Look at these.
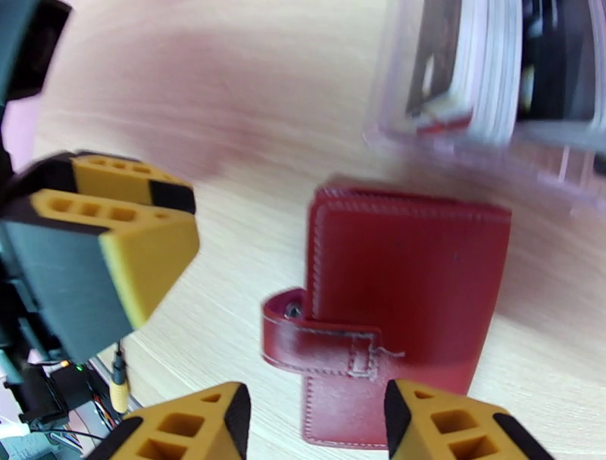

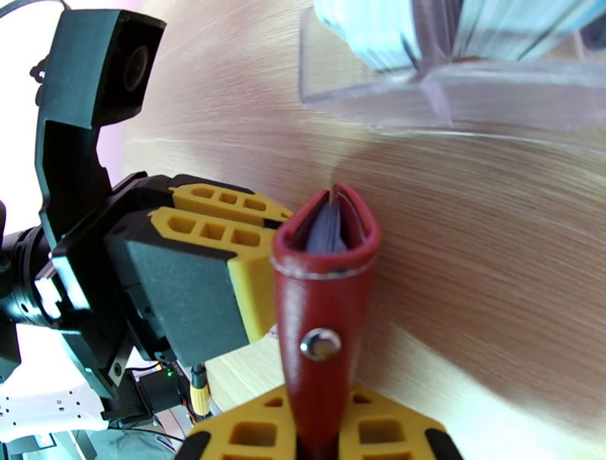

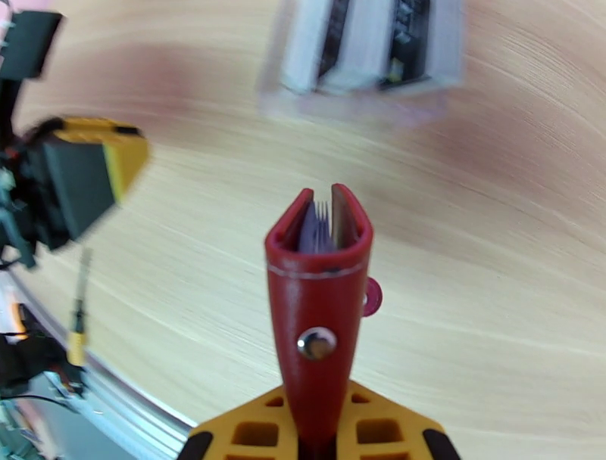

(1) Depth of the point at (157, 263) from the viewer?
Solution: 248 mm
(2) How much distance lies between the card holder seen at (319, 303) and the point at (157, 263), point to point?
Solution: 237 mm
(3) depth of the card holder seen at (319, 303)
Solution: 51 mm
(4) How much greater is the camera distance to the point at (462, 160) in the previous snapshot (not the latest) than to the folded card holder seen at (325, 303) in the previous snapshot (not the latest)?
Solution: 33 mm
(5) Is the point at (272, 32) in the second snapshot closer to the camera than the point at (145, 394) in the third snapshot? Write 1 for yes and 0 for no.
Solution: 1
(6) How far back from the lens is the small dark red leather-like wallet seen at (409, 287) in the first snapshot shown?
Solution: 97 mm
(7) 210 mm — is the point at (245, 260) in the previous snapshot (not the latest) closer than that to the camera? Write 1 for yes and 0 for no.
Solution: 1
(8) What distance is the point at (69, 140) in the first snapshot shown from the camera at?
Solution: 251 mm
